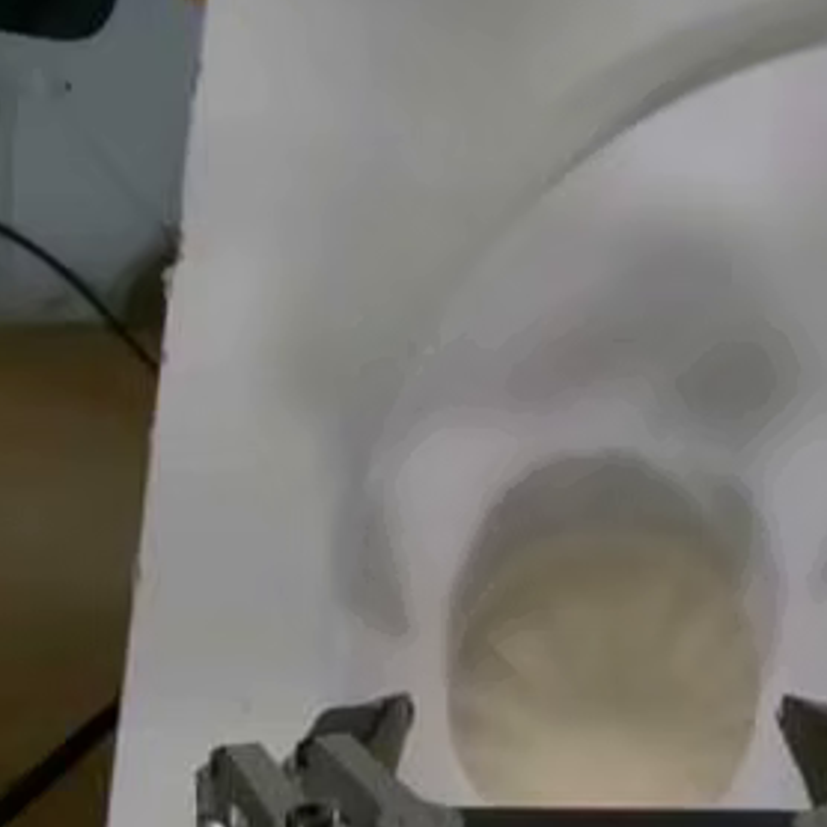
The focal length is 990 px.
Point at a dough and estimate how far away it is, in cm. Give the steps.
Pixel: (605, 673)
Edges: (453, 669), (757, 669)
Apparent span = 757 − 453 = 304 px
Physical span ≈ 7.7 cm
Distance = focal length × physical span / apparent span = 990 × 7.7 / 304 = 25.1 cm
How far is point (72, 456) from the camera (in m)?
1.047
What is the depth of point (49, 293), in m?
0.815
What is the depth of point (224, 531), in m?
0.268
